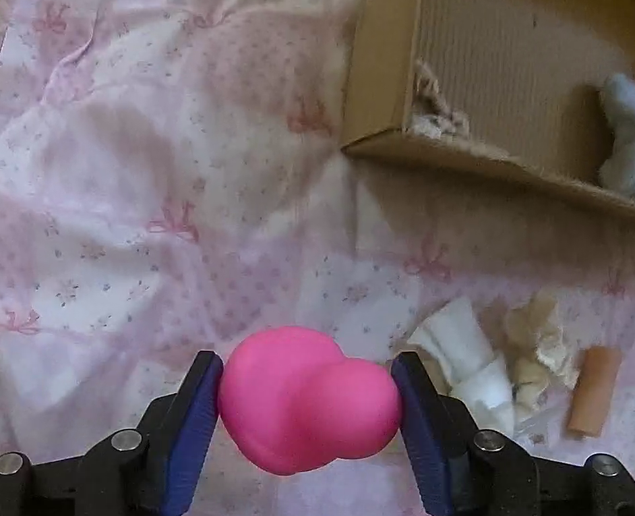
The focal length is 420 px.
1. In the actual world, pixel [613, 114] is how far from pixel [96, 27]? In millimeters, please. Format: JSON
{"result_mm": 313}
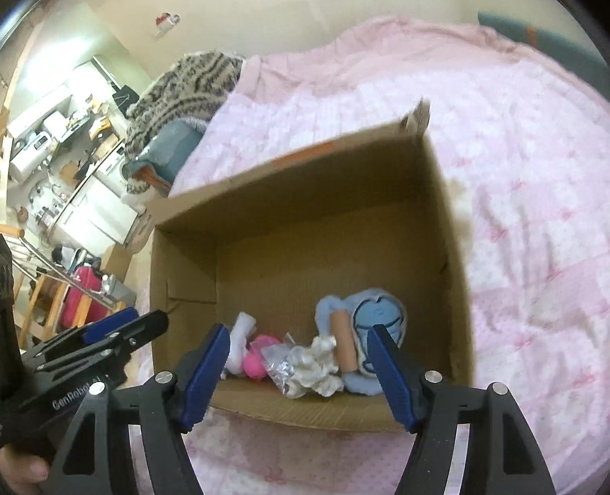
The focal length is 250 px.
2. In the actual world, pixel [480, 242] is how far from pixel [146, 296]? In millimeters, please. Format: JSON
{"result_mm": 1742}
